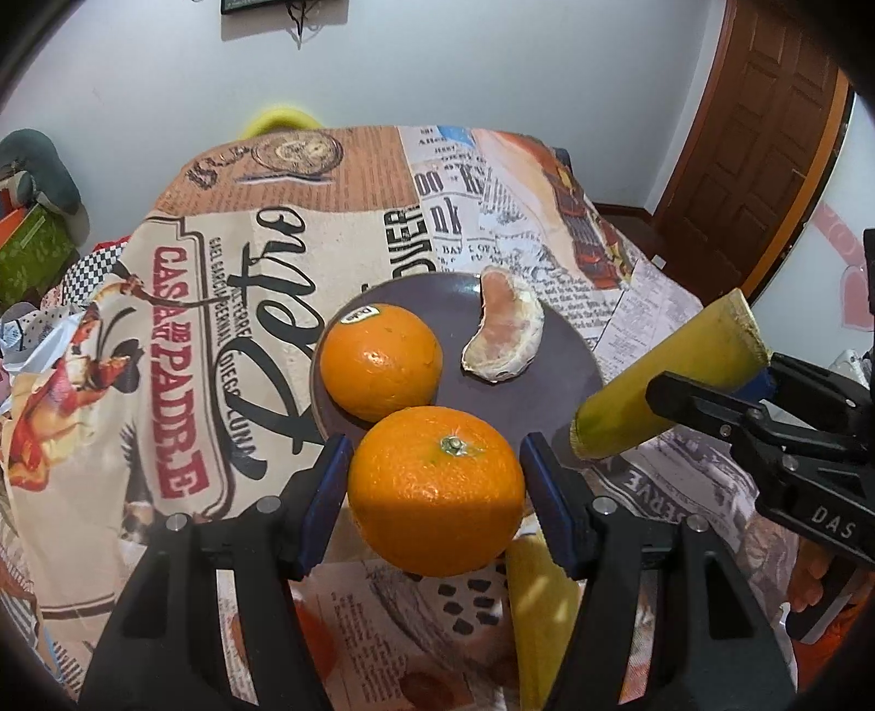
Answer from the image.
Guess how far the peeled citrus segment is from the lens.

~229 mm

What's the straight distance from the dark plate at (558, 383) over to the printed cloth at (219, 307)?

~275 mm

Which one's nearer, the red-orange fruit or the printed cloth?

The red-orange fruit

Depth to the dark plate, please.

~225 mm

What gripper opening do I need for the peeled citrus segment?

~46 mm

